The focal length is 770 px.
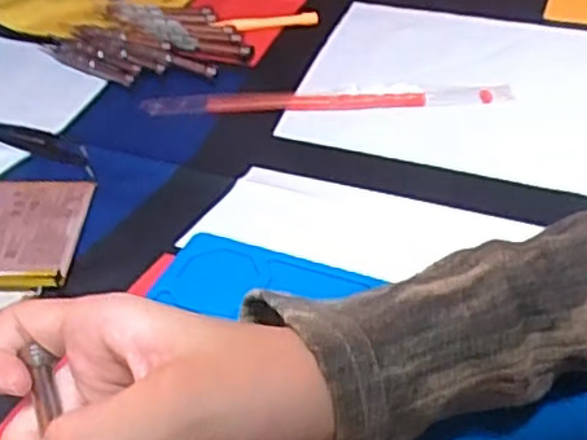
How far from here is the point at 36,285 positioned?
34.8 cm

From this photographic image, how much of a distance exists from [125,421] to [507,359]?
0.402 feet

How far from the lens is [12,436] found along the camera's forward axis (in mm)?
238

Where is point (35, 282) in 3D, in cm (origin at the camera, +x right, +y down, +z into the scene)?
(-11.9, 2.9, 35.0)

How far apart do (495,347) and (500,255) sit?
34 mm

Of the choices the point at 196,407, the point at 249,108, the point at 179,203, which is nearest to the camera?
the point at 196,407

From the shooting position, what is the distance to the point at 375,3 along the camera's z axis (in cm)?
57.1

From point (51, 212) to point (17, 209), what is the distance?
0.064 feet

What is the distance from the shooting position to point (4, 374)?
233 millimetres

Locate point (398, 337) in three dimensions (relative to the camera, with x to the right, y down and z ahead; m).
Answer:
(0.032, 0.036, 0.235)

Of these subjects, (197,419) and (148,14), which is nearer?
(197,419)

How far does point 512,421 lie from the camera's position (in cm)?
28.6

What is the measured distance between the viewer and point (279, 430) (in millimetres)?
216

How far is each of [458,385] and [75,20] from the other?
0.44 m

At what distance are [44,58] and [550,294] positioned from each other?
398 mm

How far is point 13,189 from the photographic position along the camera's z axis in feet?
1.32

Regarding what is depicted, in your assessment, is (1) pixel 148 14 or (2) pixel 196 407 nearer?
(2) pixel 196 407

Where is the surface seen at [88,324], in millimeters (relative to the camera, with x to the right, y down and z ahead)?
(-63, 32, 233)

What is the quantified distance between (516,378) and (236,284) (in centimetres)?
14.0

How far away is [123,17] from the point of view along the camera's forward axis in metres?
0.56

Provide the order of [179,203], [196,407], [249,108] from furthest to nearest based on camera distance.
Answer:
[249,108] → [179,203] → [196,407]

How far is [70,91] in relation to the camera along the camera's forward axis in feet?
1.61

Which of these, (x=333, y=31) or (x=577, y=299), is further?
(x=333, y=31)
